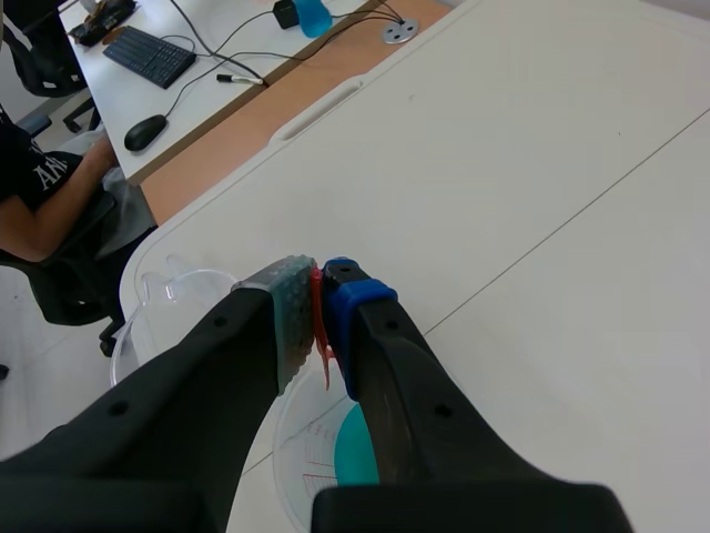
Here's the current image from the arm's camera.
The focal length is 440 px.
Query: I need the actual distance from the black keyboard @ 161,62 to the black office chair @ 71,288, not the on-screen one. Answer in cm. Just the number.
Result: 64.0
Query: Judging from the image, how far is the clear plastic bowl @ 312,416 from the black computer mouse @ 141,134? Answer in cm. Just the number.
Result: 84.3
